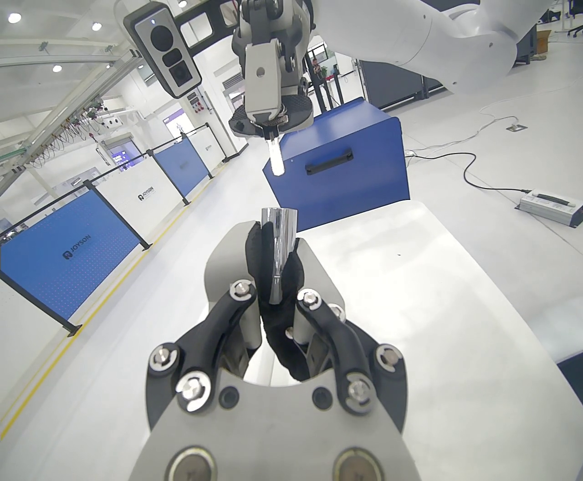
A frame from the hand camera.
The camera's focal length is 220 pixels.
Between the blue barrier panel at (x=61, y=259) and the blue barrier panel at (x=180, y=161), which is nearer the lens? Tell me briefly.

The blue barrier panel at (x=61, y=259) is closest.

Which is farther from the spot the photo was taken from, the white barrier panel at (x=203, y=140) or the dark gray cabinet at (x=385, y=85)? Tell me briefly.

The more distant is the white barrier panel.

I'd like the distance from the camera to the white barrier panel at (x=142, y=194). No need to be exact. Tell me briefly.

I'd say 3.71 m.

